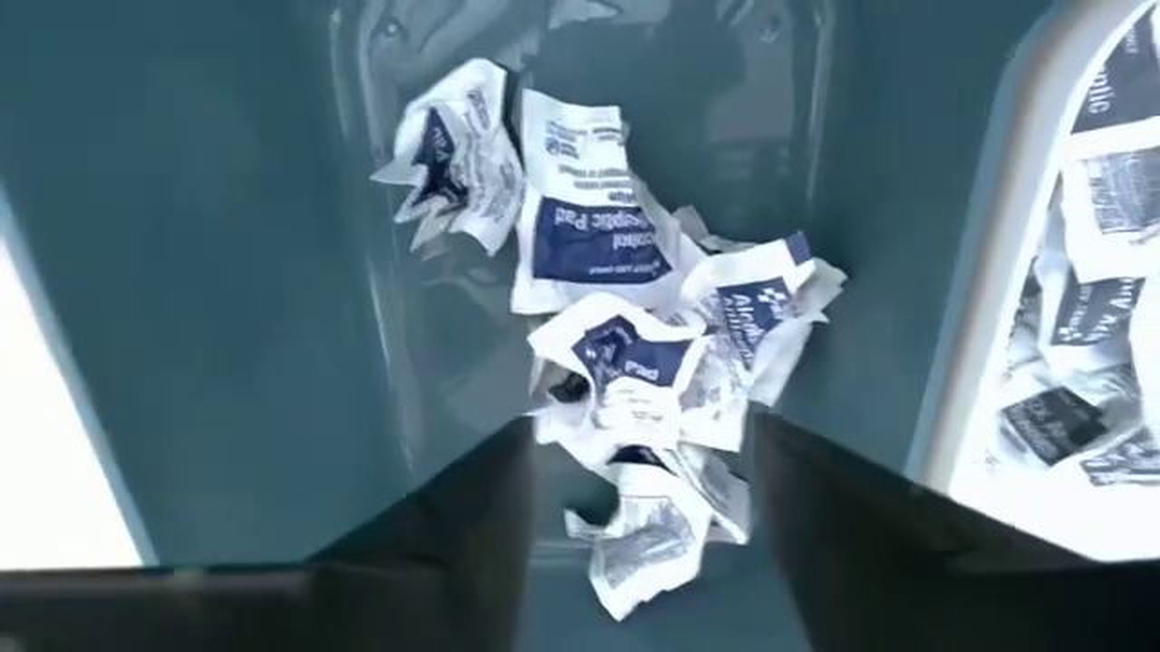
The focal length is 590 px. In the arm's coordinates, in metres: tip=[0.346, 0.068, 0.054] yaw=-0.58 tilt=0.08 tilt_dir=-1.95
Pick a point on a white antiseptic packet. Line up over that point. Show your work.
White antiseptic packet: pixel (635, 354)
Spot straight below the gripper: (629, 375)
Offset right in the picture: about 0.000 m
Offset up in the picture: about 0.005 m
Picture right, in the arm's axes = (cos(yaw), sin(yaw)) = (cos(-0.58), sin(-0.58)) = (0.836, -0.548)
Picture up, in the arm's axes = (-sin(yaw), cos(yaw)) = (0.548, 0.836)
Move = offset right * picture right + offset up * picture up = 0.000 * (0.836, -0.548) + 0.005 * (0.548, 0.836) = (0.003, 0.004) m
Target = tip + move = (0.346, 0.068) + (0.003, 0.004) = (0.349, 0.072) m
Length of the move = sqrt(0.003^2 + 0.004^2) = 0.005 m
Lined up before moving (within 0.02 m)? 0.005 < 0.02, so yes
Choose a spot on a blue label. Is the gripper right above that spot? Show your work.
Blue label: pixel (593, 238)
Spot straight below the gripper: (629, 375)
Offset right in the picture: about -0.008 m
Offset up in the picture: about 0.029 m
Picture right, in the arm's axes = (cos(yaw), sin(yaw)) = (cos(-0.58), sin(-0.58)) = (0.836, -0.548)
Picture up, in the arm's axes = (-sin(yaw), cos(yaw)) = (0.548, 0.836)
Move = offset right * picture right + offset up * picture up = -0.008 * (0.836, -0.548) + 0.029 * (0.548, 0.836) = (0.009, 0.029) m
Target = tip + move = (0.346, 0.068) + (0.009, 0.029) = (0.355, 0.097) m
Length of the move = sqrt(0.009^2 + 0.029^2) = 0.030 m
Lined up (within 0.02 m)? 0.030 >= 0.02, so no
